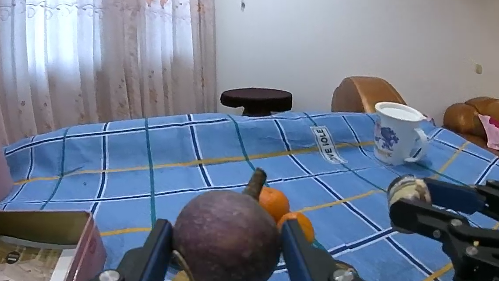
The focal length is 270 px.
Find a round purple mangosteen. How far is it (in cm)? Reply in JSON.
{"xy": [226, 243], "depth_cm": 9.8}
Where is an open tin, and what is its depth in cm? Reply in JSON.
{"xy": [15, 252], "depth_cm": 21.0}
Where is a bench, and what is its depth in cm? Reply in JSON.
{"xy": [256, 98], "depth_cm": 208.4}
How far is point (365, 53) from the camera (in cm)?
216.3
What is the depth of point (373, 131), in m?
0.50
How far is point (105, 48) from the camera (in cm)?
126.4
